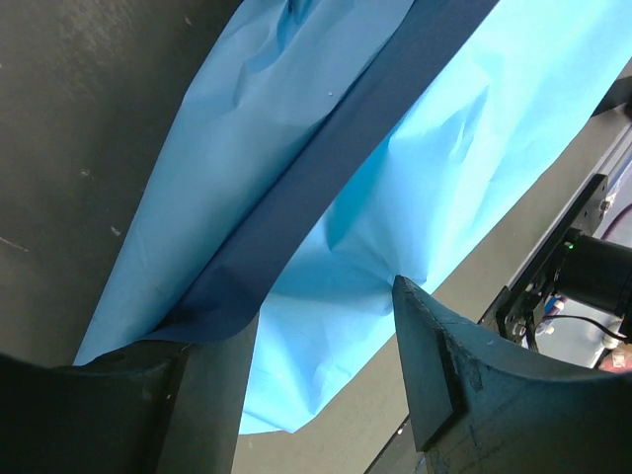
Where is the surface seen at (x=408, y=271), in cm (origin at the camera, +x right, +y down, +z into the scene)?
(3.2, 1.2, 14.3)

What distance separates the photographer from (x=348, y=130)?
0.302 ft

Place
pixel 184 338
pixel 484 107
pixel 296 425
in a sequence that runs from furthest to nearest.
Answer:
pixel 296 425, pixel 484 107, pixel 184 338

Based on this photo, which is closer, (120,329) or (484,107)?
(120,329)

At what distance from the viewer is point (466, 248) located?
0.154 meters

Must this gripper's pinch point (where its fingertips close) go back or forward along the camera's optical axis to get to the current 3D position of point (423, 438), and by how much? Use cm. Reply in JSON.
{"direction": "back", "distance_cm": 4.5}

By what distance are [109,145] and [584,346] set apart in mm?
759

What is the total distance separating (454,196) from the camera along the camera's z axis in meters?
0.133

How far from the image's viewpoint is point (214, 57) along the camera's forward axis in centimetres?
9.3

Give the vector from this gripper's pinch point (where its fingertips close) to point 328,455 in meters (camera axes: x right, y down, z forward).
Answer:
(0.004, 0.114, 0.085)

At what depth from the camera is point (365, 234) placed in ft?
0.447

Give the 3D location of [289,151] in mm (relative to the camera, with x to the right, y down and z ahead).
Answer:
(-8, -21, 95)

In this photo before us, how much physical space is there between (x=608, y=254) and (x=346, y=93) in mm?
350

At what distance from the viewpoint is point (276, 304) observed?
0.139 m

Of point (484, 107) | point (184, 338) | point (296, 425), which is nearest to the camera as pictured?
point (184, 338)

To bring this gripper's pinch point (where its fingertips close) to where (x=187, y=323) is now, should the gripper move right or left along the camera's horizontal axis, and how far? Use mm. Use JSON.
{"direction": "left", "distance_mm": 35}

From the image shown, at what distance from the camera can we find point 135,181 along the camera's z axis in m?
0.111

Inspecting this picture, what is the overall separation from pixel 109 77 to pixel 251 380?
0.111 metres

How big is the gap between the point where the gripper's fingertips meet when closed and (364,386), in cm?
11.3

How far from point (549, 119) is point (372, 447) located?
0.235 m

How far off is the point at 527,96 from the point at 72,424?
0.499 feet

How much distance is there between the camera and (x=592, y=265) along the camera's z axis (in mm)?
338

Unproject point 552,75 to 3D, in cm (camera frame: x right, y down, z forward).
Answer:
(8.1, -5.7, 13.3)

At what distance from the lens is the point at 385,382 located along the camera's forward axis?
24.9 cm

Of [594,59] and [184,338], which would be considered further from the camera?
[594,59]

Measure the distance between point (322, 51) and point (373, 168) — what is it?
0.045 m

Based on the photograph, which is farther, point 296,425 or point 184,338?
point 296,425
